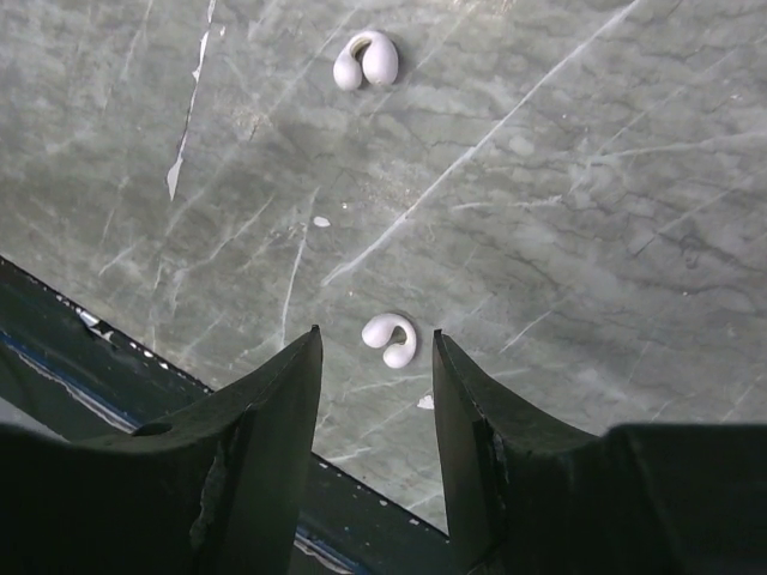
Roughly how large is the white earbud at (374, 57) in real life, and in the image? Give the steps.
Actual span: about 2.7 cm
Endpoints: (334, 64), (397, 54)
Apparent span = sqrt((397 - 334)^2 + (64 - 54)^2) = 64 px
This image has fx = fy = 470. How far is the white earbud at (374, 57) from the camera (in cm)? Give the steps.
Distance = focal length * actual span / apparent span = 470 * 2.7 / 64 = 19.8 cm
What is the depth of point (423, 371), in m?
0.239
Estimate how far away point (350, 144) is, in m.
0.212
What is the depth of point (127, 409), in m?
0.320
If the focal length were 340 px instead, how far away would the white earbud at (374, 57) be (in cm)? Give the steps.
Distance = focal length * actual span / apparent span = 340 * 2.7 / 64 = 14.3 cm
